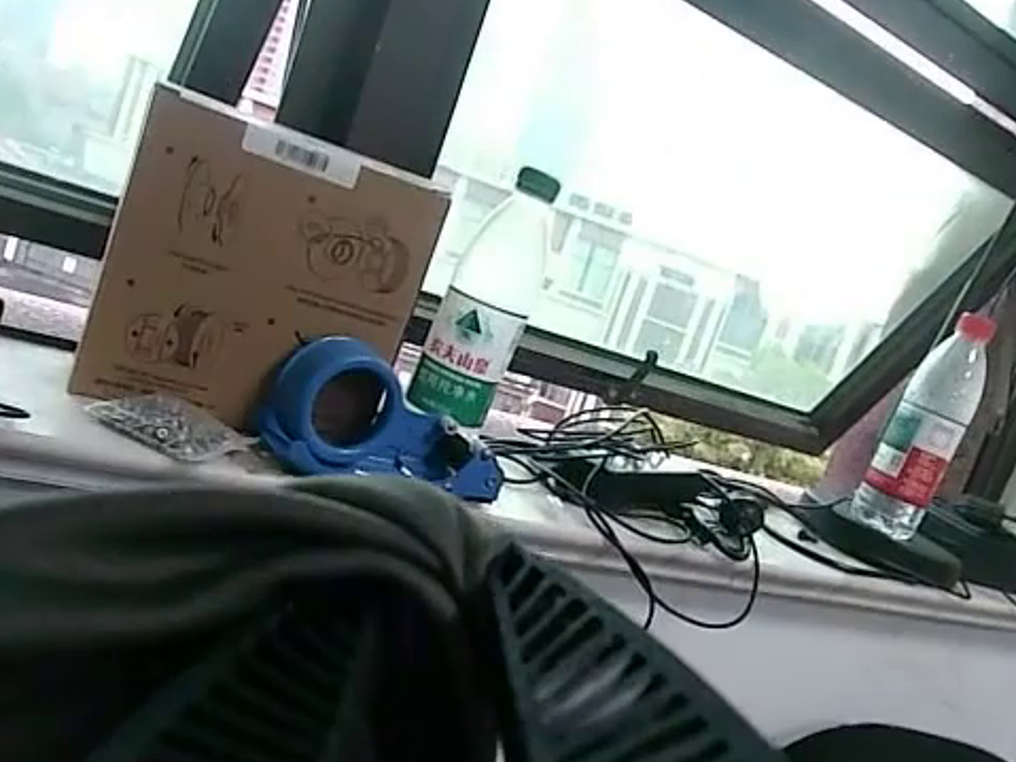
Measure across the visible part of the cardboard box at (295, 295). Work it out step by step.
Actual span ≈ 18.8 cm
Edge pixels: (111, 234), (401, 331)
Apparent span = √((401 - 111)² + (331 - 234)²) = 306 px
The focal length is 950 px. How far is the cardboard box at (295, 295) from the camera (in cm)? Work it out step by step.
Depth = focal length · actual span / apparent span = 950 · 18.8 / 306 = 58.4 cm
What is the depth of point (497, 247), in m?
0.715
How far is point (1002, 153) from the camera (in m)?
1.024
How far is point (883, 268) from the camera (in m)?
1.073
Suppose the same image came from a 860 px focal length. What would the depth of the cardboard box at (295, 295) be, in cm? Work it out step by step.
Depth = focal length · actual span / apparent span = 860 · 18.8 / 306 = 52.8 cm
